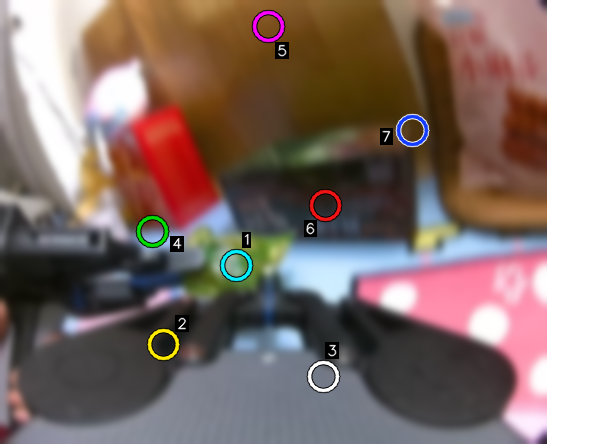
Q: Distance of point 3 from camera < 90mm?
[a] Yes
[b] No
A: [a]
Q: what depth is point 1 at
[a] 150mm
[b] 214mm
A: [a]
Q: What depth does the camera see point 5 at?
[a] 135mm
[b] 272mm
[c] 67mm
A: [b]
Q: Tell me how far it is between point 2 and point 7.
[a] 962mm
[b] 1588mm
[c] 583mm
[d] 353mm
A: [d]
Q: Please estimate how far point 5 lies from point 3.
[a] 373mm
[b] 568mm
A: [a]
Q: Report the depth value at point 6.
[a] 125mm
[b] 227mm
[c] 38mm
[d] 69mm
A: [b]
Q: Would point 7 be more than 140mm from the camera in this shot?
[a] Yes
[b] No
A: [a]
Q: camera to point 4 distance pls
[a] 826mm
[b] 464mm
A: [b]
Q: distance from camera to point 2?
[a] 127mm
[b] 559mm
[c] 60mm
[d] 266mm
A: [c]
